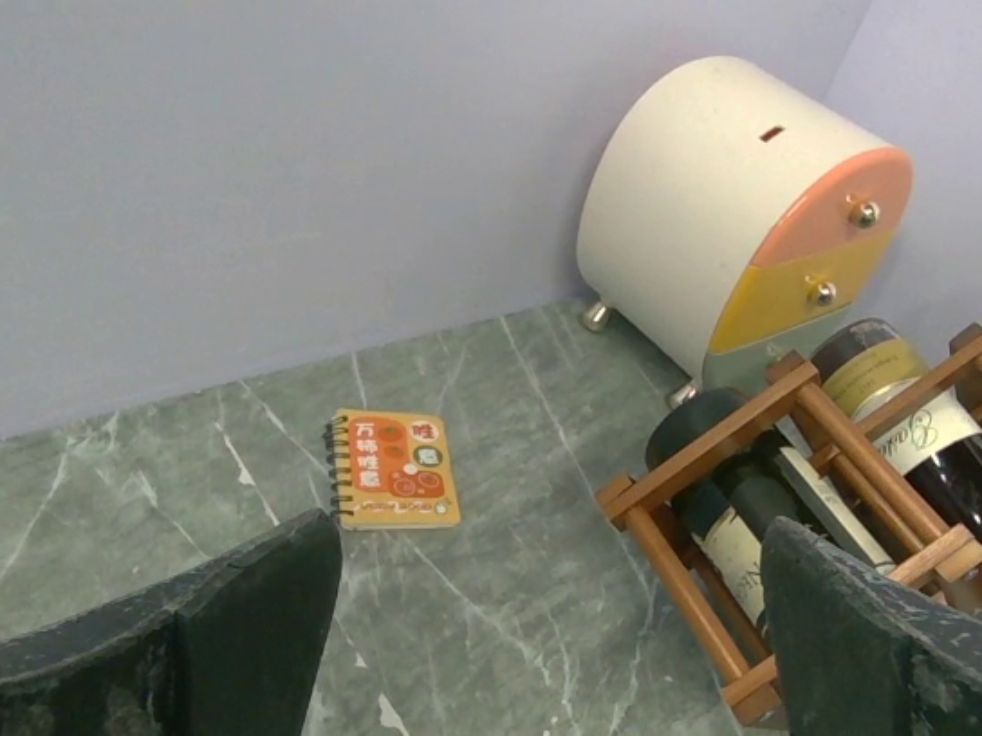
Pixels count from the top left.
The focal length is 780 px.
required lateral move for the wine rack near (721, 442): right
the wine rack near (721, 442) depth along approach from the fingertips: 15.5 cm
